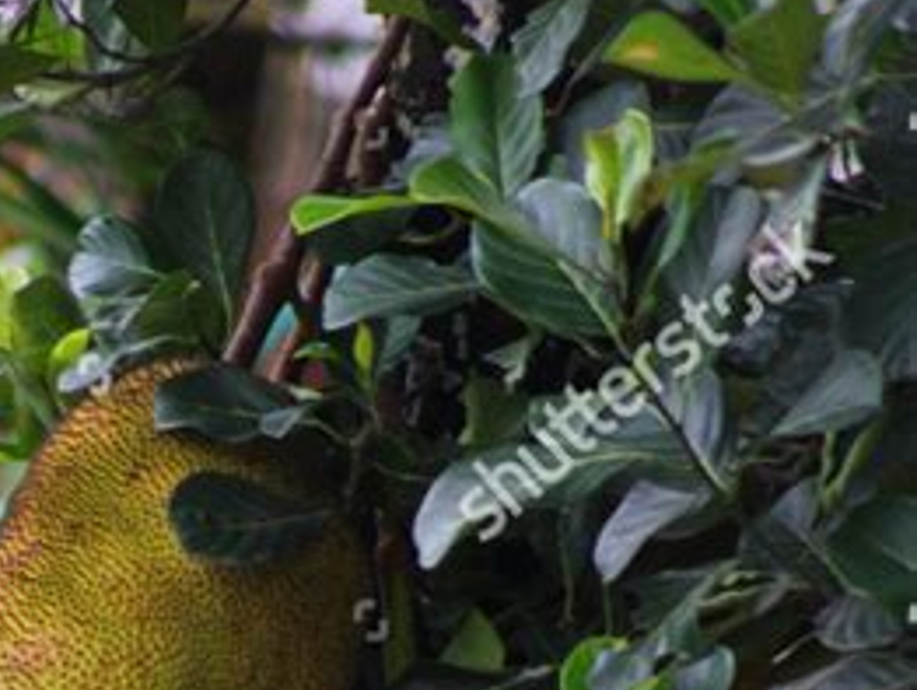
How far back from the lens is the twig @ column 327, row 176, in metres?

Roughly 3.44 metres.

